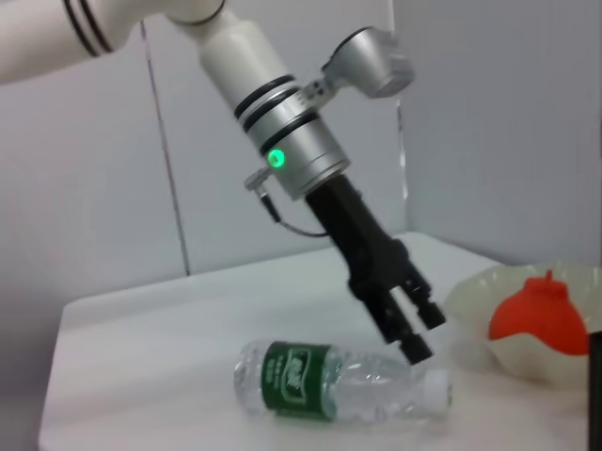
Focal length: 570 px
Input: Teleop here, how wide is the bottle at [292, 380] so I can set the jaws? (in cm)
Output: Roughly 5.7 cm.
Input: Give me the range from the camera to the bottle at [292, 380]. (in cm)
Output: The bottle at [292, 380] sits about 45.6 cm away.
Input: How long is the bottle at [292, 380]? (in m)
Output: I'd say 0.179 m.
